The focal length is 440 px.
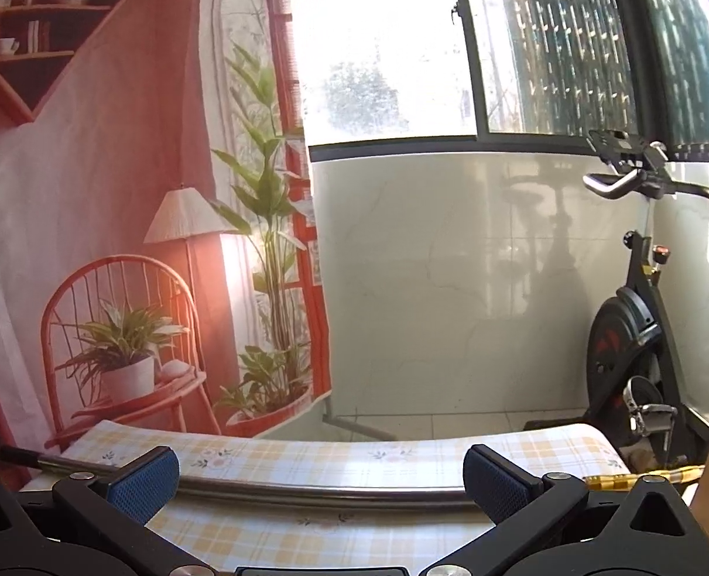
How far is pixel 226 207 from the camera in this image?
3.595 ft

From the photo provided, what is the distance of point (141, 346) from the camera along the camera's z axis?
2.998ft

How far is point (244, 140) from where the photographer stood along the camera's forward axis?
113.1 centimetres

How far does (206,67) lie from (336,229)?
718mm

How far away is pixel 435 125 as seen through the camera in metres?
1.55

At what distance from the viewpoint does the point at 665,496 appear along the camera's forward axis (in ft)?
0.22

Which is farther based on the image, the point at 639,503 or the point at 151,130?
the point at 151,130

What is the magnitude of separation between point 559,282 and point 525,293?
5.59 inches

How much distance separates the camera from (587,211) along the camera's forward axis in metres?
1.41

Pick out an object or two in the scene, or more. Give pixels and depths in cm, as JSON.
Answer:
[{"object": "long metal pole", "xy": [319, 495], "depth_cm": 49.0}]

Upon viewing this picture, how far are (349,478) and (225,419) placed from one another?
2.223 feet

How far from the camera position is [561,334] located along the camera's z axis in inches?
59.48

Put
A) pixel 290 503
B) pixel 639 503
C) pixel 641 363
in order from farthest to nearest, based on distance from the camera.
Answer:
1. pixel 641 363
2. pixel 290 503
3. pixel 639 503

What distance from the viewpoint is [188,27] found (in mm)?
936

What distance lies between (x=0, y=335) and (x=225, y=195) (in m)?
0.65

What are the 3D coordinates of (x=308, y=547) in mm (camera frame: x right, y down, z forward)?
(-48, 290, 428)

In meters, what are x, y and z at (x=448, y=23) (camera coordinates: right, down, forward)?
(0.372, -1.022, 1.428)

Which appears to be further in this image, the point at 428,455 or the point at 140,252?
the point at 140,252
